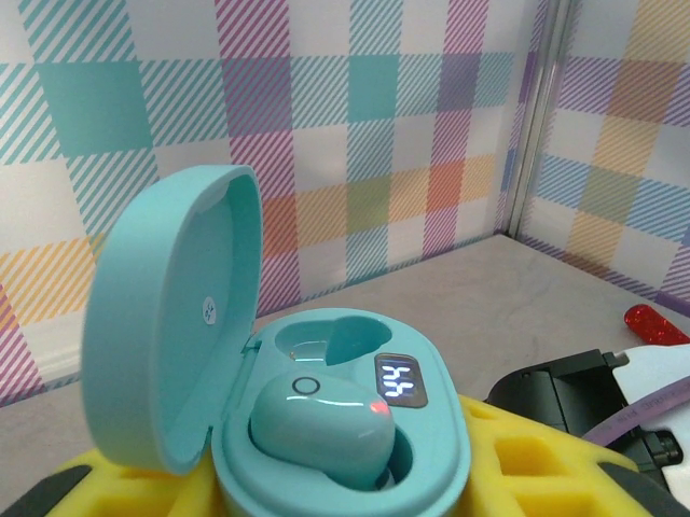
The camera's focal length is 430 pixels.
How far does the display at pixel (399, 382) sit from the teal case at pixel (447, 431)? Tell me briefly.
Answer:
Just about 1.3 centimeters.
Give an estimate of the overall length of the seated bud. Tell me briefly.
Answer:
around 2.1 centimeters
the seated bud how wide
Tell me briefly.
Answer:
Around 1.4 centimeters across.
